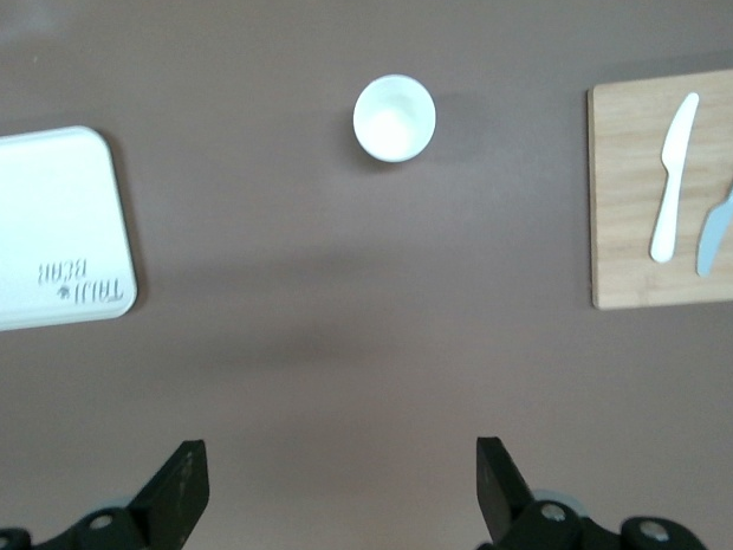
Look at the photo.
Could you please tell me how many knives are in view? There are two knives in view.
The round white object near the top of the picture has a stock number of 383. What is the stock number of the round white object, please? Stock number 383.
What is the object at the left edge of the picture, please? It is a flat white object with rounded corners and some printed lettering.
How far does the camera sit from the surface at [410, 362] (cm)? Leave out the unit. 53.9
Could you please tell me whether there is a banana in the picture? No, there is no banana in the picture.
